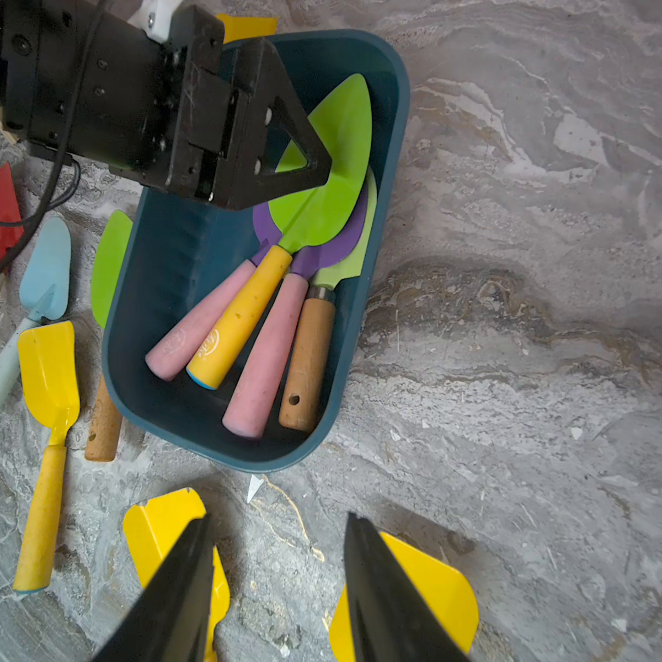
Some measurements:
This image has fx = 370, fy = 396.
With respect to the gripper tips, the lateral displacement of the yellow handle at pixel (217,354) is 45 mm to the left.
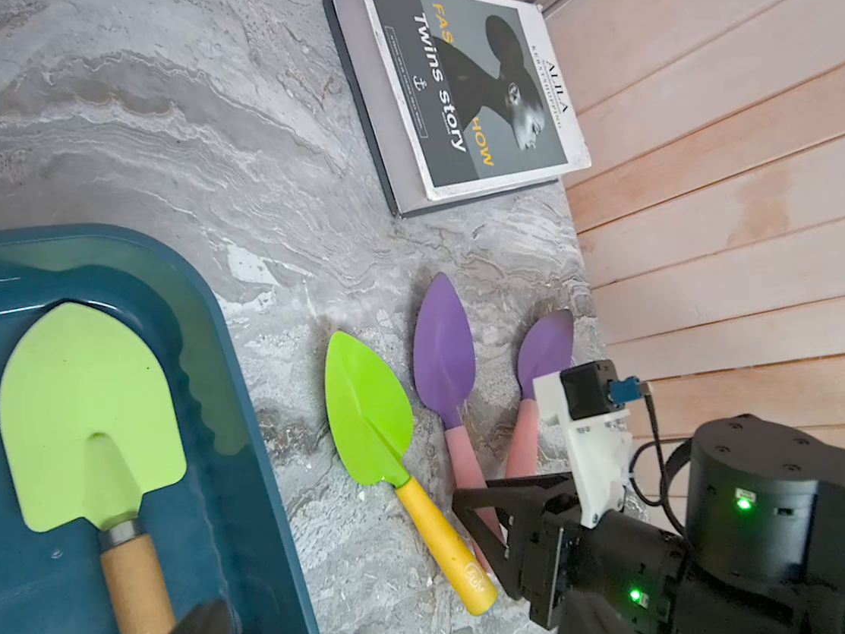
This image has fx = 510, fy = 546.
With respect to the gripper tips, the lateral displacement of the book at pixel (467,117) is 60 mm to the right.
